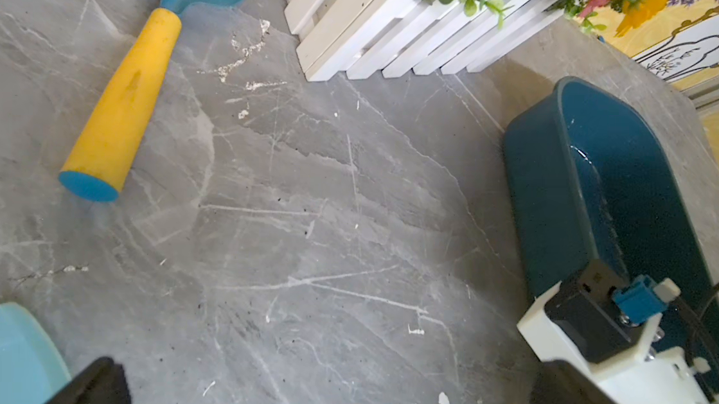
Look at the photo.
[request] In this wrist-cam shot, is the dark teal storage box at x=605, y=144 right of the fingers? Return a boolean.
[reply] True
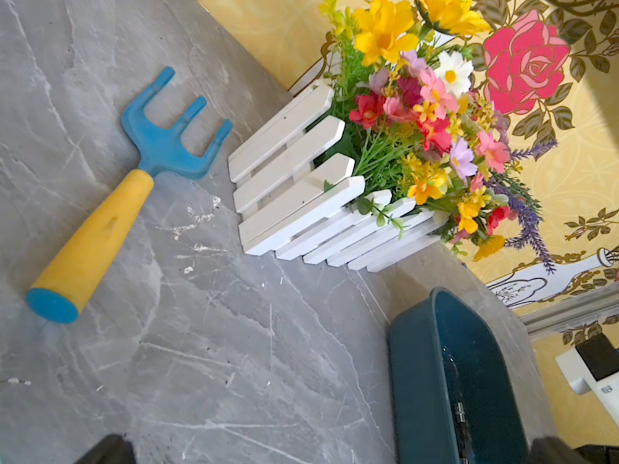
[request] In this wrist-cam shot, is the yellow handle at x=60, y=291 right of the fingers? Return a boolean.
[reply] False
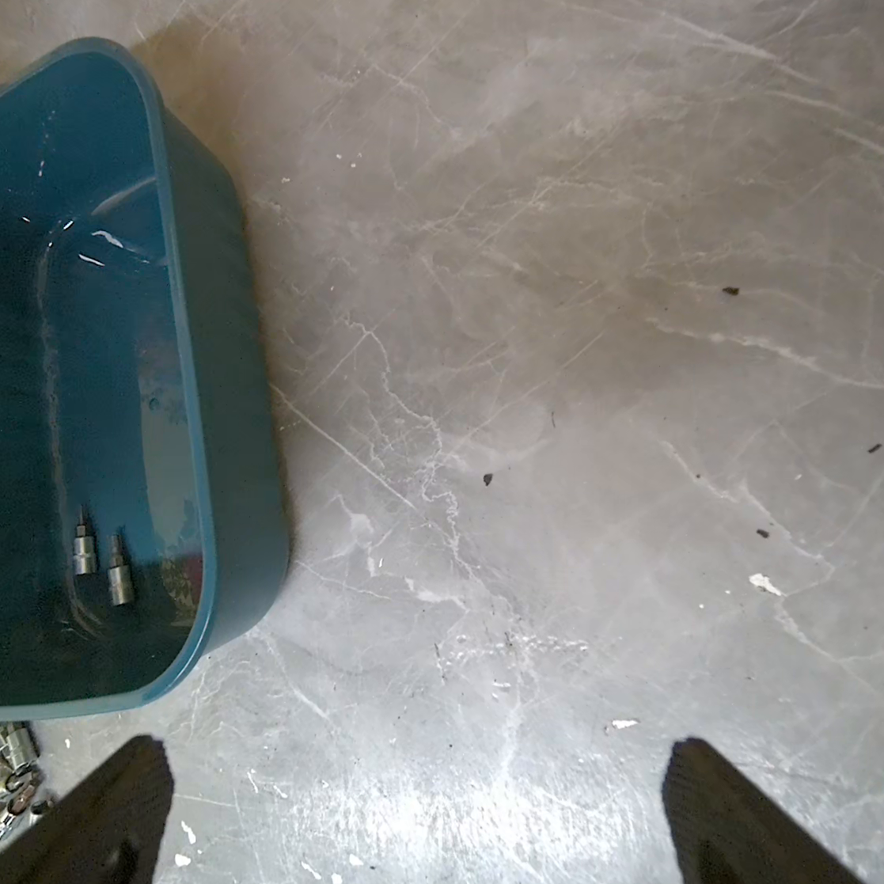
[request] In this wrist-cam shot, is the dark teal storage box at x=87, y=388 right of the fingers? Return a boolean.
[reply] False
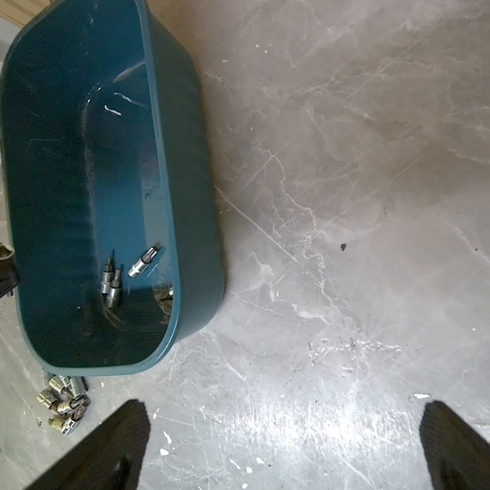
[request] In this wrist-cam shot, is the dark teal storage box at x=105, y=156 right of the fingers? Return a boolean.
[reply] False
